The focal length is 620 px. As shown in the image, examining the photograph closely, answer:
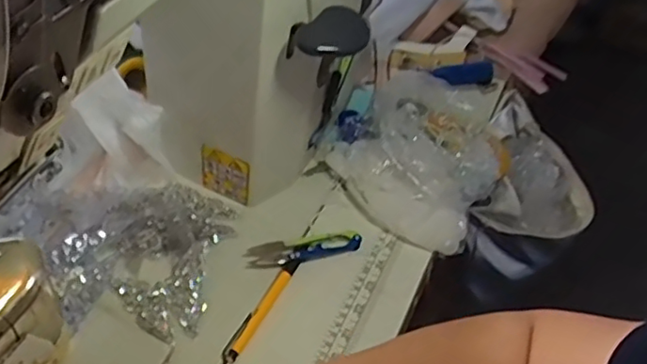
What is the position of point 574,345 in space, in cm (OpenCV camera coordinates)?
(15.1, 9.9, 38.1)

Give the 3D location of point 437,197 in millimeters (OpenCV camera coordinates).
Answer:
(102, 14, 561)

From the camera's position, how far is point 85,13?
23.6cm

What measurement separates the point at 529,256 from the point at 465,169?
175 mm

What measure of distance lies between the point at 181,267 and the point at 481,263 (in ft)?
1.068

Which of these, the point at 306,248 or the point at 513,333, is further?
the point at 306,248

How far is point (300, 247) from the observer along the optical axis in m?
0.556

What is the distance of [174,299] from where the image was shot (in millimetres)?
500

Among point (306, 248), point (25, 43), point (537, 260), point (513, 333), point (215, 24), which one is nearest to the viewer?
point (25, 43)

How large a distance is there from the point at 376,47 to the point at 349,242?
31.0cm

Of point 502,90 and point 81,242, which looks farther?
point 502,90

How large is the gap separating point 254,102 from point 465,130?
251mm

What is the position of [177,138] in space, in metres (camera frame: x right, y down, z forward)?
(-0.137, -0.041, 0.577)

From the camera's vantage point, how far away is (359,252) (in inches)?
22.21

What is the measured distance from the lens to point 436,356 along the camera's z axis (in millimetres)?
358

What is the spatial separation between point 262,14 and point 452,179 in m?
0.223

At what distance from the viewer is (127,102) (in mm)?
495

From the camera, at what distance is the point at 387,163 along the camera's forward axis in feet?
1.897

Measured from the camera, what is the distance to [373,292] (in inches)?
21.19

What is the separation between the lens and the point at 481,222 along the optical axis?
615mm

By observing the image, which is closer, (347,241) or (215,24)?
(215,24)

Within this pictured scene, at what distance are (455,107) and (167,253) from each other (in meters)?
0.314

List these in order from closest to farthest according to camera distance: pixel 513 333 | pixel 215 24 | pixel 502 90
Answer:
1. pixel 513 333
2. pixel 215 24
3. pixel 502 90
